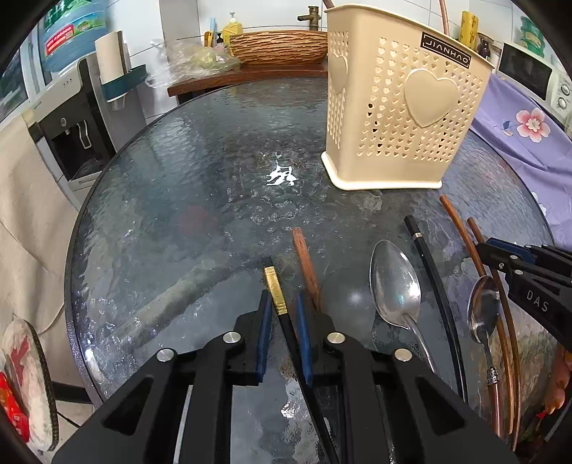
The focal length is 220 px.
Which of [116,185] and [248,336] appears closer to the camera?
[248,336]

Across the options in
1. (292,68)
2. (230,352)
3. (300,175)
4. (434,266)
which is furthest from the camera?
(292,68)

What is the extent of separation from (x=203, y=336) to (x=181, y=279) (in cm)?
4.6

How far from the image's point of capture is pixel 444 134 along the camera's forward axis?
142 millimetres

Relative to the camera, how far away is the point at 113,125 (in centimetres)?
48.1

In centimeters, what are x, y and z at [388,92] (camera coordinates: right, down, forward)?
(7.0, -10.1, 11.2)

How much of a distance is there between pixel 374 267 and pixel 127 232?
0.689 ft

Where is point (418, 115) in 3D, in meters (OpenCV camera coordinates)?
(0.102, -0.096, 0.126)

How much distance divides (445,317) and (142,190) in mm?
305

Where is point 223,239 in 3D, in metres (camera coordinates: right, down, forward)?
(-0.047, -0.001, 0.162)

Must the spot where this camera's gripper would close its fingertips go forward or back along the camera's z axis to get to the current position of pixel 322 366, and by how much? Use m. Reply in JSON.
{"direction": "back", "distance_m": 0.067}

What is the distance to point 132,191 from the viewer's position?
0.203 metres

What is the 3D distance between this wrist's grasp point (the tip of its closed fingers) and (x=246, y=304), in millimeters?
25

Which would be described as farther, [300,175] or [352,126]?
[300,175]

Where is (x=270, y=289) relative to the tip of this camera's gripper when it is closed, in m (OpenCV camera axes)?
(-0.009, -0.004, 0.002)

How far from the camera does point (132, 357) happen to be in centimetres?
10.6

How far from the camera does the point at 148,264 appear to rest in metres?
0.149

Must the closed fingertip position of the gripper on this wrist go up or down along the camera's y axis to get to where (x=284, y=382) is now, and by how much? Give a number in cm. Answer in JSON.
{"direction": "down", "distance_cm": 4.4}

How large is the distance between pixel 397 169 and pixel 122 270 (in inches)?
10.11

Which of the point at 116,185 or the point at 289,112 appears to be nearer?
the point at 116,185

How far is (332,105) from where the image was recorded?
0.528 ft

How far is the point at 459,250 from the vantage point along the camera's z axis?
5.96 inches

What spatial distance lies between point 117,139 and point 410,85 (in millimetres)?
819

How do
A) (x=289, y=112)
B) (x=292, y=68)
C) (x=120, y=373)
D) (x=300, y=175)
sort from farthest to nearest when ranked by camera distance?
(x=292, y=68) → (x=289, y=112) → (x=300, y=175) → (x=120, y=373)

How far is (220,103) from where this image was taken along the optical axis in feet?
1.154

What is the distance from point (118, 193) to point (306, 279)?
23.8 centimetres

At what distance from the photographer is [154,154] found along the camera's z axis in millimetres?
247
